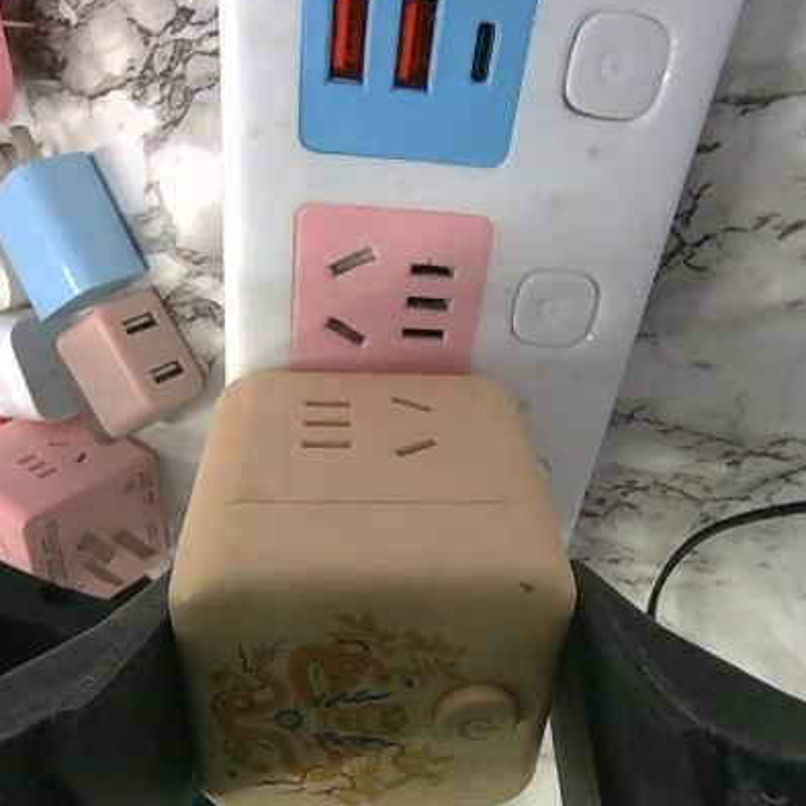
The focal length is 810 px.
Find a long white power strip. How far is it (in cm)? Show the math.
Pixel: (459, 146)
Edges: (226, 252), (659, 252)
Apparent size = 659 - 226 = 433 px
Actual size ≈ 7.6 cm
Distance = focal length · actual size / apparent size = 810 · 7.6 / 433 = 14.2 cm
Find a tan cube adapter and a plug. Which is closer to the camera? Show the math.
Tan cube adapter: at (373, 594), depth ≈ 10.5 cm
Plug: at (131, 369), depth ≈ 26.0 cm
Depths: 10.5 < 26.0
Closer to the camera: tan cube adapter
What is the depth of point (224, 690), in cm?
11.0
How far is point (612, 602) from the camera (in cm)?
11.3
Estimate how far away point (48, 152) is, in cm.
27.3
